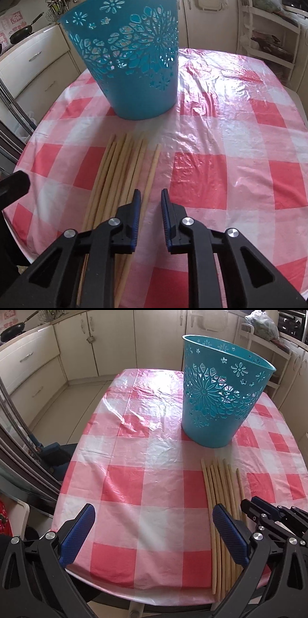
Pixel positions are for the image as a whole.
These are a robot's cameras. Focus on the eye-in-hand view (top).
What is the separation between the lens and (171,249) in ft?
0.21

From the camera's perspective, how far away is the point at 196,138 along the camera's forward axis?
157 millimetres

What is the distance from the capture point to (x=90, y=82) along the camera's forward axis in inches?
11.21

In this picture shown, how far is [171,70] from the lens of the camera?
145 millimetres

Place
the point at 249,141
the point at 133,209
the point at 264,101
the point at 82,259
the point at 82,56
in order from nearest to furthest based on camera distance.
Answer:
the point at 82,259 → the point at 133,209 → the point at 82,56 → the point at 249,141 → the point at 264,101

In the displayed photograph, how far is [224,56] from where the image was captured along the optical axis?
10.64 inches

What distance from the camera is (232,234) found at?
0.06m

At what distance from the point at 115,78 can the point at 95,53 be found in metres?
0.04

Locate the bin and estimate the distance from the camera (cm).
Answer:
[127, 71], 12.4 cm

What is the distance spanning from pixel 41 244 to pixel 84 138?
15.7 cm

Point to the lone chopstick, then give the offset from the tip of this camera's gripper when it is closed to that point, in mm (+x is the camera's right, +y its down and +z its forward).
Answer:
(151,170), offset (-1, -24, 17)

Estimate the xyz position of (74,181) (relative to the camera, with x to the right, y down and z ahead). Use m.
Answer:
(-0.095, 0.032, 0.152)

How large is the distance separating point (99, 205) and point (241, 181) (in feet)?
0.46

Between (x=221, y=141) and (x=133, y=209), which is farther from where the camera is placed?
(x=221, y=141)

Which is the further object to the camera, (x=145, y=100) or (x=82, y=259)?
(x=145, y=100)

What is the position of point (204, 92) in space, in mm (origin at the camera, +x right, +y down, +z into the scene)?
(78, -95, 200)

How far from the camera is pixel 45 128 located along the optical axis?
0.23m

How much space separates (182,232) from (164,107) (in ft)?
0.49

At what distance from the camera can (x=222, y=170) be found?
131 millimetres
